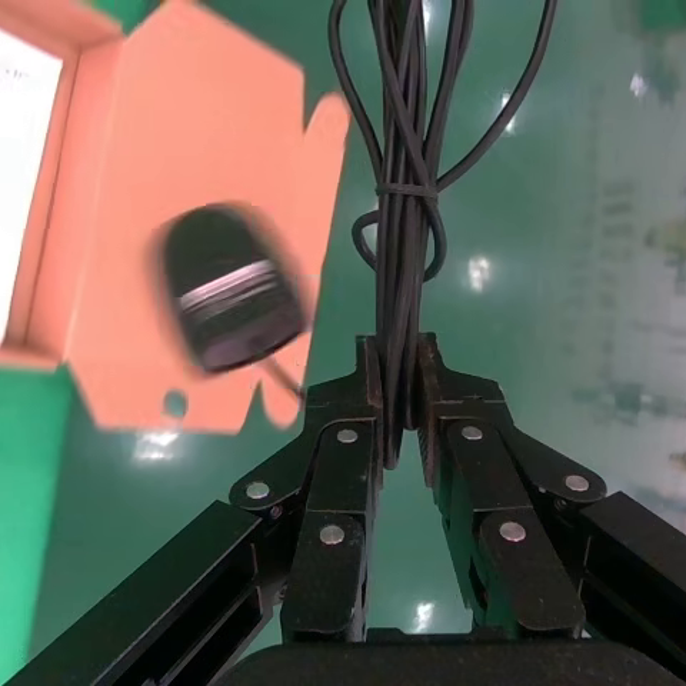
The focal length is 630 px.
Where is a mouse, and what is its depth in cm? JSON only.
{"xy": [230, 285], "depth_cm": 51.3}
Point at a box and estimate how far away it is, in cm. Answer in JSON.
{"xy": [179, 136], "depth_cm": 46.0}
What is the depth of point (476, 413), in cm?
12.1
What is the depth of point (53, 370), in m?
0.459
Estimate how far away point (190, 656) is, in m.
0.081
